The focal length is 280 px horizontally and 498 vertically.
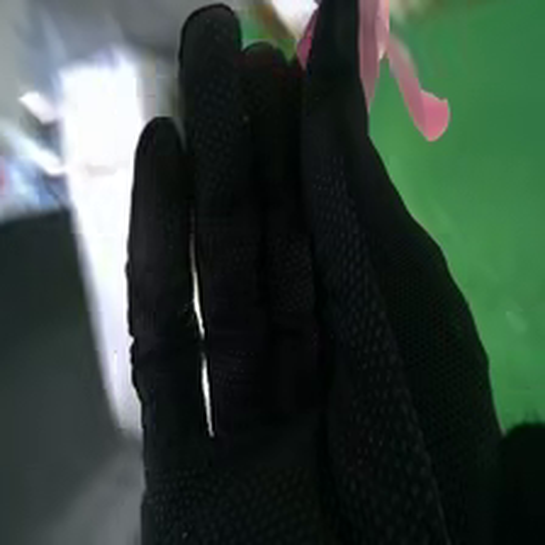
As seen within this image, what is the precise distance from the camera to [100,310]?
2.107 ft

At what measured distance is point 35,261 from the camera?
1.791 ft

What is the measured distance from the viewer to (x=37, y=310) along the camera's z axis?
544 millimetres

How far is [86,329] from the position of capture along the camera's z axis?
617 millimetres

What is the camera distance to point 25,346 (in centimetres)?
52.7

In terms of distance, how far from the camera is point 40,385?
0.543 meters

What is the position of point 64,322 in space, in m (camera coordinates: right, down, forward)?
(-0.450, 0.062, 0.582)

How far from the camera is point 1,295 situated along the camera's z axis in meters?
0.503

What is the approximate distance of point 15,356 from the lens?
515mm

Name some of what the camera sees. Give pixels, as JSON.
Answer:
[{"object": "pink flower", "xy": [426, 108]}]

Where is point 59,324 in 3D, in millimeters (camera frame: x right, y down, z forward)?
(-455, 64, 575)
